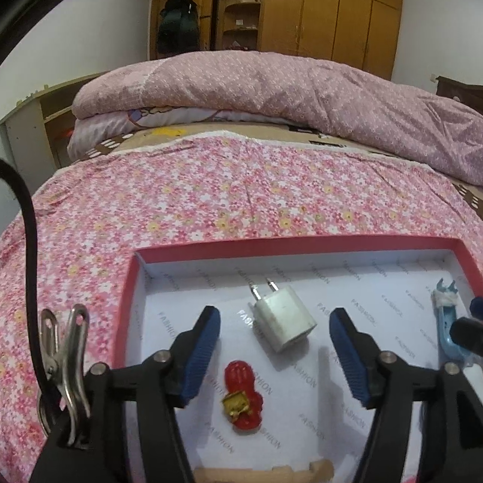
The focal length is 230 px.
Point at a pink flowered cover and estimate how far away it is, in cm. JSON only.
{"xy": [212, 188], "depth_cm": 24.4}
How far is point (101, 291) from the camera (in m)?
0.135
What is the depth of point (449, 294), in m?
0.152
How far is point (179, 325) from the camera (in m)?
0.133
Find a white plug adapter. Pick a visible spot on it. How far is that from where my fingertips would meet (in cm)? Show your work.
Where the fingertips would meet: pixel (273, 312), depth ≈ 13.1 cm
White plug adapter: pixel (283, 318), depth ≈ 11.9 cm
Forward = object depth − fingertip depth = 11.9 − 13.1 = -1.2 cm
Right of the fingertips ≈ 0.6 cm
Down from the fingertips ≈ 0.0 cm
Total distance = √(forward² + right² + down²) = √((-1.2)² + 0.6² + 0.0²) = 1.3 cm
